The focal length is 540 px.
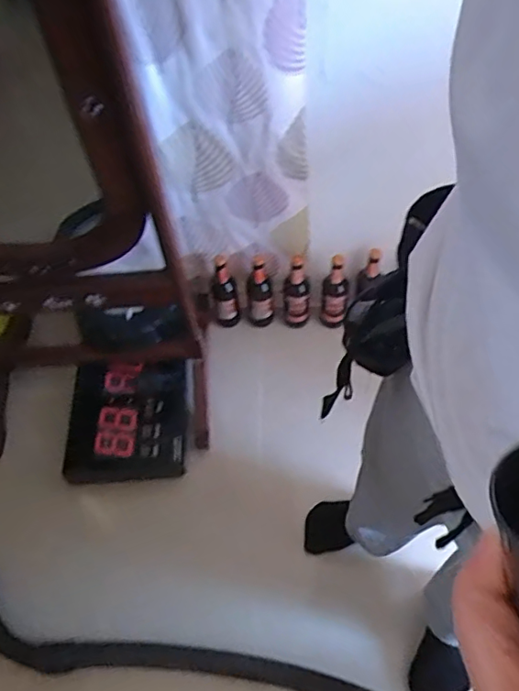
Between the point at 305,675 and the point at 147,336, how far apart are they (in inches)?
25.76

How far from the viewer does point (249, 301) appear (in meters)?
1.212

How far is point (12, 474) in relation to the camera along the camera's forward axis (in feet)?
3.565

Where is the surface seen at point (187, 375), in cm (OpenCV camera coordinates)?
(-14.8, 6.1, 111.5)

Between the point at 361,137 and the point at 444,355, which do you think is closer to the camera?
the point at 444,355

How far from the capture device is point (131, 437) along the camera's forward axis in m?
1.024

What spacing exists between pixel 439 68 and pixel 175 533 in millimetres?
969

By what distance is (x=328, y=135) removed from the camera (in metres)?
0.942

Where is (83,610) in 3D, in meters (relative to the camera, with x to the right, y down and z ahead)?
(-0.296, 0.448, 0.912)

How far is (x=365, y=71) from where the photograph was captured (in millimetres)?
900

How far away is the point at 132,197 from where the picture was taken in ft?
3.029

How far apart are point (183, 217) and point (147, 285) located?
19.0 cm

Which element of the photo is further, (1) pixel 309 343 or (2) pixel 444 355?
(1) pixel 309 343

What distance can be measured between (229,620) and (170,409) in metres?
0.399

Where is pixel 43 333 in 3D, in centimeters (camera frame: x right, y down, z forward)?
(-41.0, -2.4, 102.6)

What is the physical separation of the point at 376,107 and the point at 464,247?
79.7 cm

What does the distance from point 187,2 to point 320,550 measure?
3.031 feet

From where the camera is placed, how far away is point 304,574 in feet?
3.256

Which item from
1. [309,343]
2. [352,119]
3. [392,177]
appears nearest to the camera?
[352,119]

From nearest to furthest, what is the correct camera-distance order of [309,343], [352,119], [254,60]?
[254,60], [352,119], [309,343]

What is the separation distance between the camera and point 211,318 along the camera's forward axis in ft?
4.061

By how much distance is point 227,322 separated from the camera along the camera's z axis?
1.243 meters

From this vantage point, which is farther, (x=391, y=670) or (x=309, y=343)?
(x=309, y=343)
